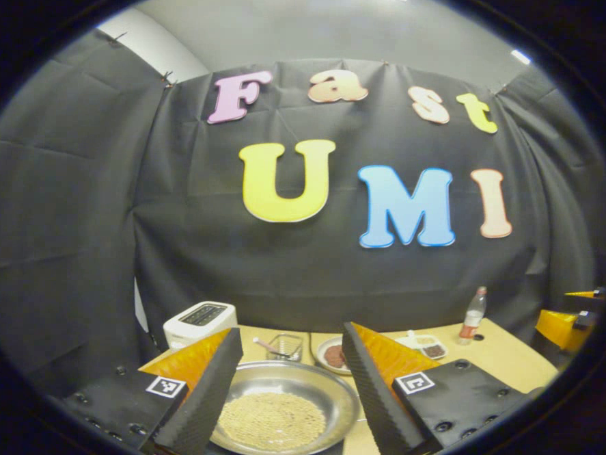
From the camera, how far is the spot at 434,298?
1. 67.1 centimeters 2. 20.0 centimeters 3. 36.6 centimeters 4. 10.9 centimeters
1.
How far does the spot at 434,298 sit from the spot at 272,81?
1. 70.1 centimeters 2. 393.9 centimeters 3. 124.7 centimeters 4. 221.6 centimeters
3.
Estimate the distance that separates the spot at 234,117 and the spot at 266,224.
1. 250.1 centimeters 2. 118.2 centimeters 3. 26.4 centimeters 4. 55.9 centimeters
4.
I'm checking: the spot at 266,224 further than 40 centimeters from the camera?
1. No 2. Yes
2.
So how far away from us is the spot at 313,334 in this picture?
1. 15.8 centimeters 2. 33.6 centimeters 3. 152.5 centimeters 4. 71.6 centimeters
4.
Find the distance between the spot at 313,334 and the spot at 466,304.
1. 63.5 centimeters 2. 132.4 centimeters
1.
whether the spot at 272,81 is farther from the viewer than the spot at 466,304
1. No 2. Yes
2.
